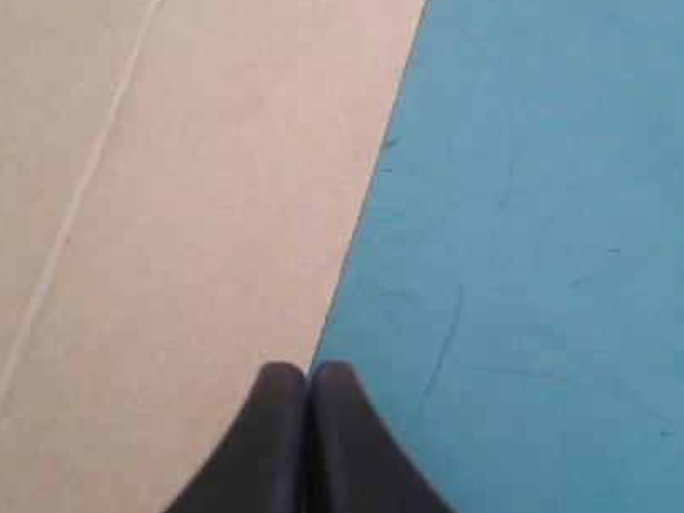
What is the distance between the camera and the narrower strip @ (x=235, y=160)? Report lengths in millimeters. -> around 301 millimetres
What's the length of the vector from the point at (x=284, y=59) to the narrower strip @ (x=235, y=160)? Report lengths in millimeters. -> around 44 millimetres
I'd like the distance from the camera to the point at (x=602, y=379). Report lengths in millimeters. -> around 296 millimetres
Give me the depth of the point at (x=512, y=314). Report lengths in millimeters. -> around 298 millimetres
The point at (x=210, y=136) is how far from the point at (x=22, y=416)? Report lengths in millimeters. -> around 117 millimetres
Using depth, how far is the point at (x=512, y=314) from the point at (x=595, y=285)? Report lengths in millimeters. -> around 32 millimetres
